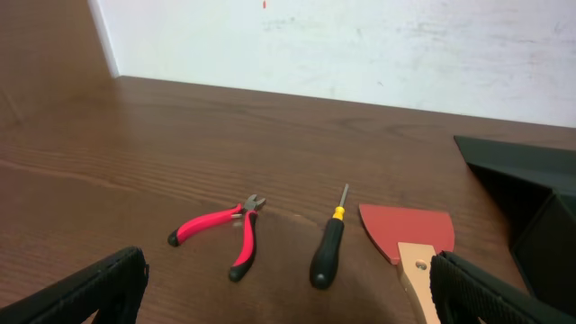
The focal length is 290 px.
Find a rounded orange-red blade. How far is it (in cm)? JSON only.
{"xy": [394, 224], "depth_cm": 30.6}
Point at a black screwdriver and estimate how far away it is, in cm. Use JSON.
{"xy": [325, 261], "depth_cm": 26.3}
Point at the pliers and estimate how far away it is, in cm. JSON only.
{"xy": [211, 220], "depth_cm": 30.9}
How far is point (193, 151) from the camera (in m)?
0.43
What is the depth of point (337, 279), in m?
0.26
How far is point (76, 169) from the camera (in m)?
0.39
